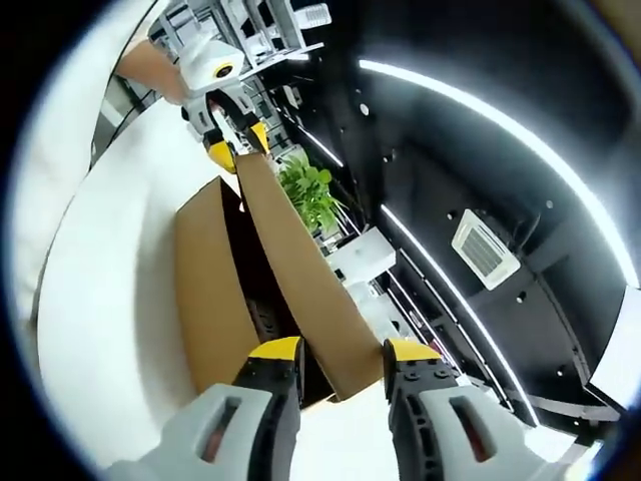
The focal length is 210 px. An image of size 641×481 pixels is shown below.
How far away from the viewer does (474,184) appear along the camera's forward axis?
2.068m

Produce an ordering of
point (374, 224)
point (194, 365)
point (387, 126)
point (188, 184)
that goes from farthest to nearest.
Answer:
point (374, 224)
point (387, 126)
point (188, 184)
point (194, 365)

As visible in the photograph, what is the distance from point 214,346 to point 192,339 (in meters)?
0.033

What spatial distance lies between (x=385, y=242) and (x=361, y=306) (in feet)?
14.614

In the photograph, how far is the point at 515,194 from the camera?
1.569 metres

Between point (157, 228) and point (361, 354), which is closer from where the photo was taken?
point (361, 354)

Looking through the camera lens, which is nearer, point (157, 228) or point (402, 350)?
point (402, 350)

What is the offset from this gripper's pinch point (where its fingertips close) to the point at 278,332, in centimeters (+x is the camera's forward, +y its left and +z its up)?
(9.1, 7.7, -4.5)

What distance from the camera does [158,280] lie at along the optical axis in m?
0.152

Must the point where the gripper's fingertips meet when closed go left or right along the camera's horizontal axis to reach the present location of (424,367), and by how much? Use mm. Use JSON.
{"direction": "right", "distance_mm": 26}

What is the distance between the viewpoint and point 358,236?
5.570m

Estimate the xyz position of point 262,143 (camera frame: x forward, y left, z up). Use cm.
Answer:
(24.8, 10.0, 13.4)

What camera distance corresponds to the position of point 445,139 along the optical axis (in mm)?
2065

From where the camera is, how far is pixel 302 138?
18.179ft

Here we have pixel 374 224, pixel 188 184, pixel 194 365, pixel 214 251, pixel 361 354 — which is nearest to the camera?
pixel 361 354

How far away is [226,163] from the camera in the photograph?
0.223 metres

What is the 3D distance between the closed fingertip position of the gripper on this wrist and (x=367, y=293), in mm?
1183

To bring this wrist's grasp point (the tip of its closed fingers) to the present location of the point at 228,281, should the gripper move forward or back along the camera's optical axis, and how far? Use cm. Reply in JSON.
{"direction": "forward", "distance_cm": 2.8}

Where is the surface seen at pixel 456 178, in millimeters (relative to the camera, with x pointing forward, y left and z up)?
(2286, -1508, 824)

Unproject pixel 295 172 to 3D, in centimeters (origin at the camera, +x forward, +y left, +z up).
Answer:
(81.6, 16.8, 28.9)

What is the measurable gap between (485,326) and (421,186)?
2.955m

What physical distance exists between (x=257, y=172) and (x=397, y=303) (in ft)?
20.094

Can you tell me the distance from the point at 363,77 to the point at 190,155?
10.429 ft

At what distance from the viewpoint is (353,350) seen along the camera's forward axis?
10.8 cm

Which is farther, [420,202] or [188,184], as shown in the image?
[420,202]

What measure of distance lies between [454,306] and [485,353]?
1539 mm

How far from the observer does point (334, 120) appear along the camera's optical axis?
407.1 cm
